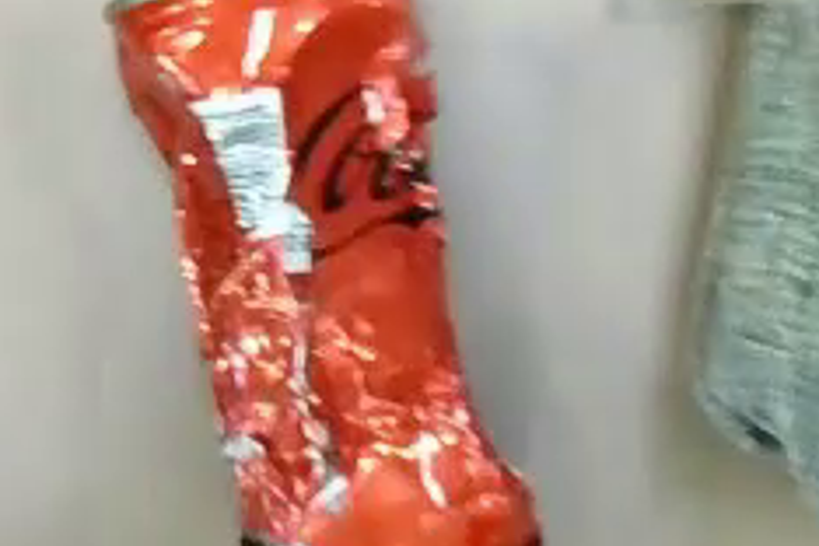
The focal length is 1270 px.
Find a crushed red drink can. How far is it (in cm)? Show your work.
Location: (327, 327)
Edge pixels: (201, 357), (450, 301)
Span in the image = √((450 - 201)² + (357 - 301)²) = 255 px
Actual span ≈ 4.4 cm
Depth = focal length · actual span / span in the image = 1270 · 4.4 / 255 = 21.9 cm
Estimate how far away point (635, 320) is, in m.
0.241
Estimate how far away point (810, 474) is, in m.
0.174
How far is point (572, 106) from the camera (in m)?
0.235
